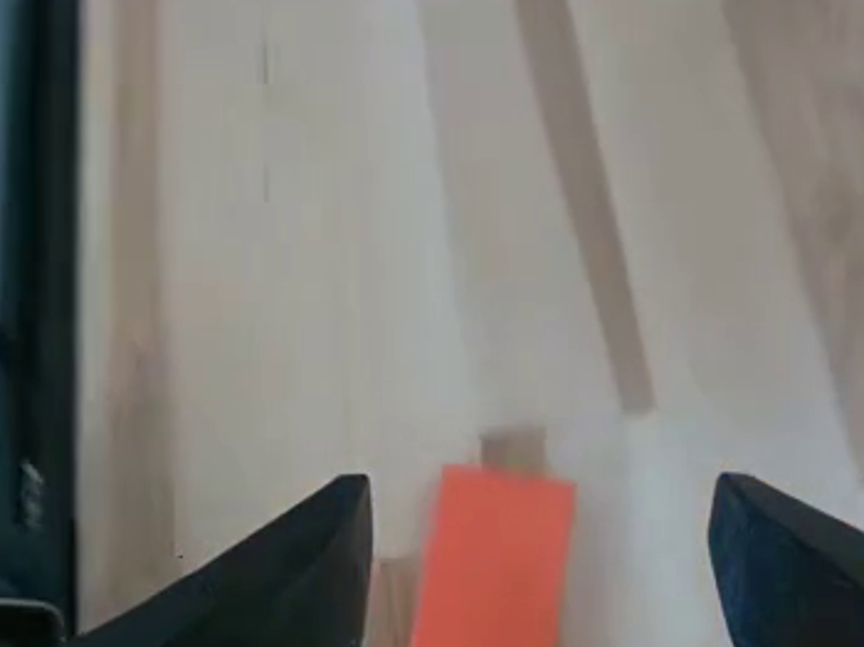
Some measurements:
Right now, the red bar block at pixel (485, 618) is 66 mm from the gripper tips.
